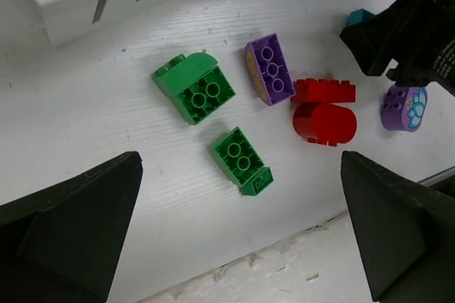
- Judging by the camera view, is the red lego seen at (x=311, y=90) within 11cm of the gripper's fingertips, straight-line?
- no
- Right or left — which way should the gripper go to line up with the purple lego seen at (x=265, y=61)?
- right
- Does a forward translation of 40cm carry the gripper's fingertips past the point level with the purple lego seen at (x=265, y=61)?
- yes
